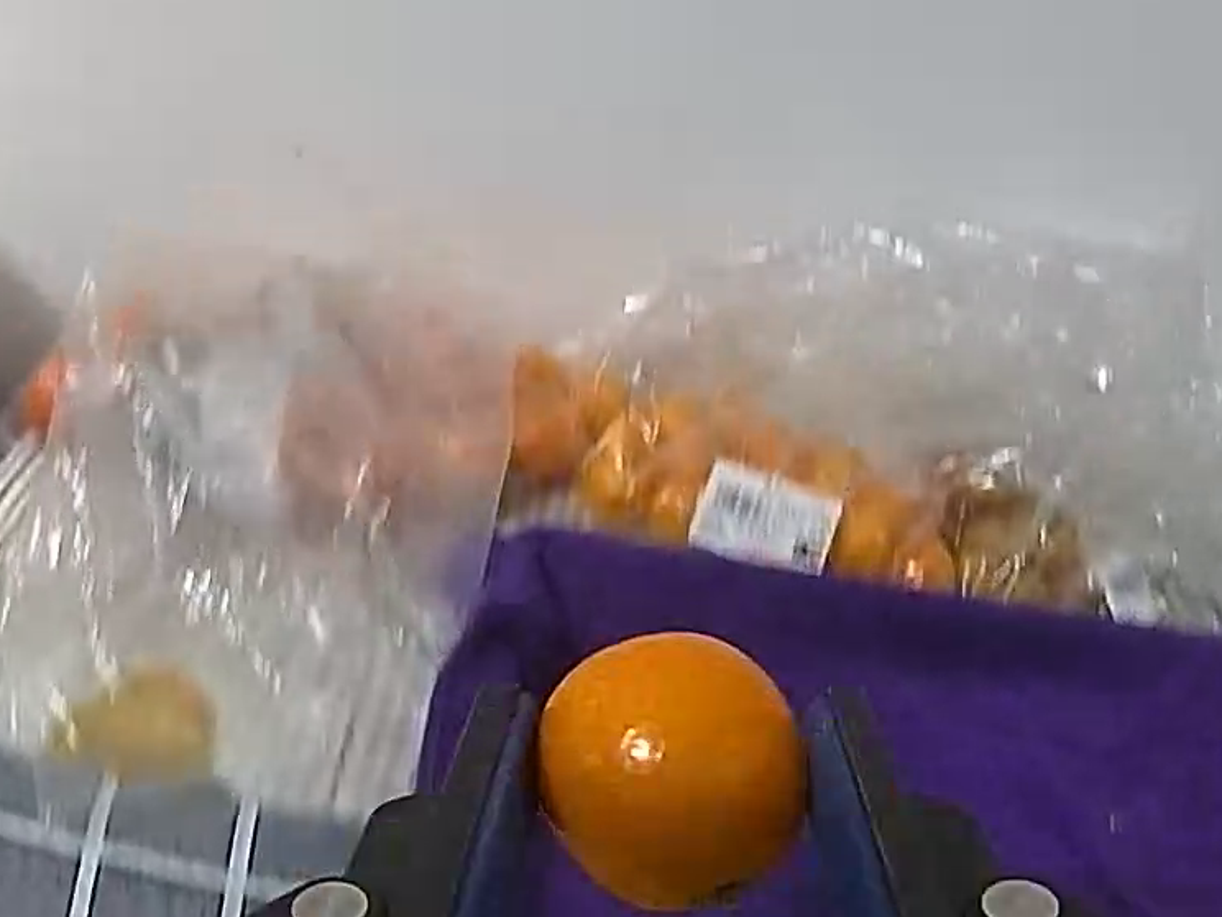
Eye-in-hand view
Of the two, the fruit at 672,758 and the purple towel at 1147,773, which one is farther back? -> the purple towel
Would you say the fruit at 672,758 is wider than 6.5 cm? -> no
